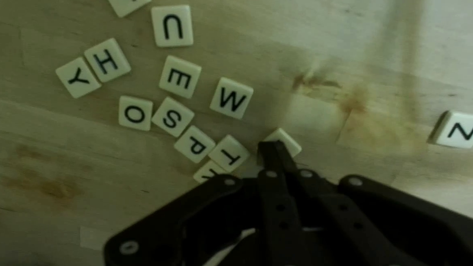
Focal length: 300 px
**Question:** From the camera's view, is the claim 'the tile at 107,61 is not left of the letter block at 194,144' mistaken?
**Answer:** Yes.

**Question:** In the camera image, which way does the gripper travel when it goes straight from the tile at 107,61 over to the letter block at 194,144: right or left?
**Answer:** Right.

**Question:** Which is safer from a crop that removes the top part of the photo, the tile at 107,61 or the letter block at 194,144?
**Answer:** The letter block.

